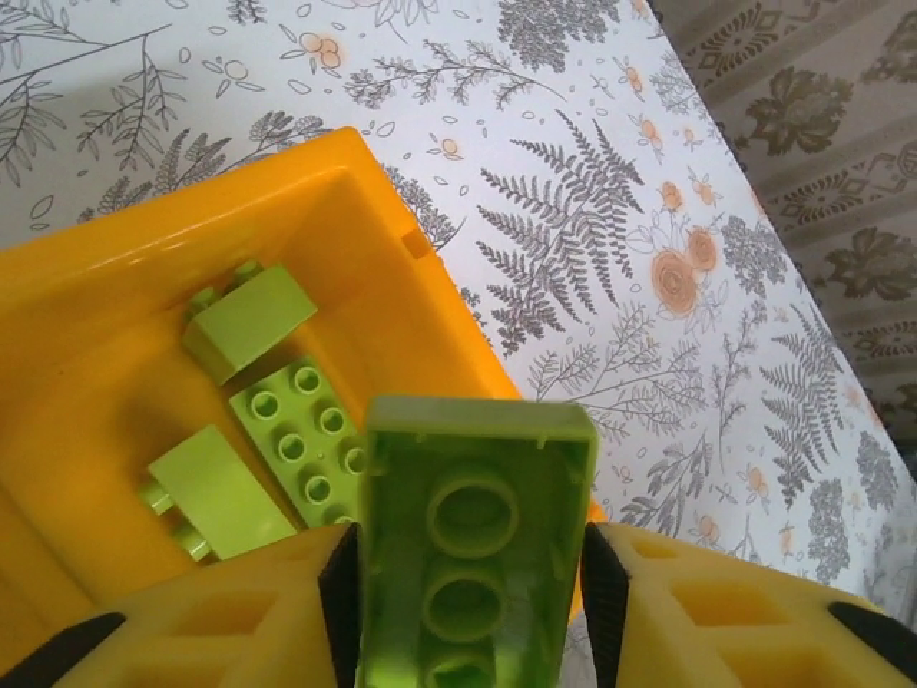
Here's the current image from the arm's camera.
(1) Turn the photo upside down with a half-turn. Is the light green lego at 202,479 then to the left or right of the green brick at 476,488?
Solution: Right.
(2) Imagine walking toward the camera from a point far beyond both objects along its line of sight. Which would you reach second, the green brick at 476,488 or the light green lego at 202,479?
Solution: The green brick.
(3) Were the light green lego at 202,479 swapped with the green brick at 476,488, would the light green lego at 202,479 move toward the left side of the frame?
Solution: No.
